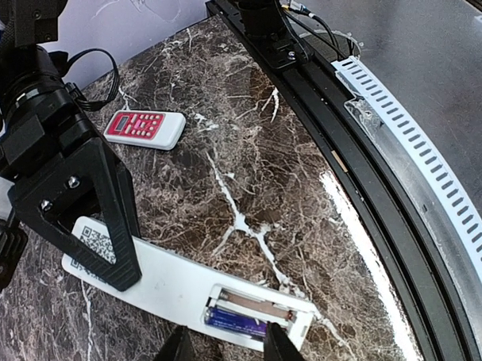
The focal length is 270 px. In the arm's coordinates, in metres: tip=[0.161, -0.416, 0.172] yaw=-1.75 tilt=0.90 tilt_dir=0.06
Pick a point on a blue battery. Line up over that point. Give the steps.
Blue battery: pixel (217, 317)
Where the gripper would land: (253, 328)
Offset right in the picture ≈ -0.017 m
Offset up in the picture ≈ 0.006 m
Picture right, in the arm's axes = (cos(yaw), sin(yaw)) = (cos(-1.75), sin(-1.75)) = (-0.178, -0.984)
Picture up, in the arm's axes = (-sin(yaw), cos(yaw)) = (0.984, -0.178)
Move = offset right × picture right + offset up × picture up = -0.017 × (-0.178, -0.984) + 0.006 × (0.984, -0.178) = (0.009, 0.016) m
Target = tip + move = (0.161, -0.416) + (0.009, 0.016) = (0.170, -0.400) m
Distance to move = √(0.009² + 0.016²) = 0.018 m
Lined up already (within 0.02 m)? 0.018 < 0.02, so yes
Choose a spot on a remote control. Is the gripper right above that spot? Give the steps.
Remote control: pixel (156, 130)
Where the gripper would land: (253, 328)
Offset right in the picture ≈ -0.135 m
Offset up in the picture ≈ 0.235 m
Picture right, in the arm's axes = (cos(yaw), sin(yaw)) = (cos(-1.75), sin(-1.75)) = (-0.178, -0.984)
Picture up, in the arm's axes = (-sin(yaw), cos(yaw)) = (0.984, -0.178)
Move = offset right × picture right + offset up × picture up = -0.135 × (-0.178, -0.984) + 0.235 × (0.984, -0.178) = (0.255, 0.091) m
Target = tip + move = (0.161, -0.416) + (0.255, 0.091) = (0.416, -0.325) m
Distance to move = √(0.255² + 0.091²) = 0.271 m
Lined up (within 0.02 m)? 0.271 ≥ 0.02, so no
